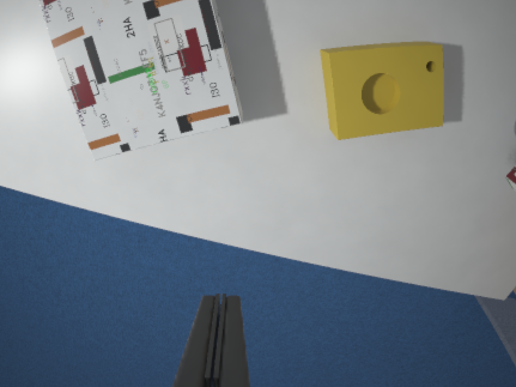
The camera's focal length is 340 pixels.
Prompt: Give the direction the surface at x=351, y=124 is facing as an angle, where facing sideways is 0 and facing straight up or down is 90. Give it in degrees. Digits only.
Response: 90

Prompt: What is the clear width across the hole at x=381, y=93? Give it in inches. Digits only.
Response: 1.5

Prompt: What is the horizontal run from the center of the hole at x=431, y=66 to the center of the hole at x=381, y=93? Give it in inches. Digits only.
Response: 2.2

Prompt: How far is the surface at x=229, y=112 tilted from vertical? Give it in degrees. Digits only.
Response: 90

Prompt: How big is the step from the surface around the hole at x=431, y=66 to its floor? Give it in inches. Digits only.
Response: 0.5

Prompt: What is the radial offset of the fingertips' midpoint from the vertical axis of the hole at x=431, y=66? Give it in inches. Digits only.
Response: 7.5

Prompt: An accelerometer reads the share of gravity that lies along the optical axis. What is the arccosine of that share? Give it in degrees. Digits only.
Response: 29

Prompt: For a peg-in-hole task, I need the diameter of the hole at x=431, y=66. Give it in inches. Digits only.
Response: 0.4

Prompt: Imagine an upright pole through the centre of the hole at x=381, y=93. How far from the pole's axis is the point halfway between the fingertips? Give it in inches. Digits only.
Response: 5.3

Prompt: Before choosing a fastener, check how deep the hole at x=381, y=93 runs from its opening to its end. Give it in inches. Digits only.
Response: 0.5

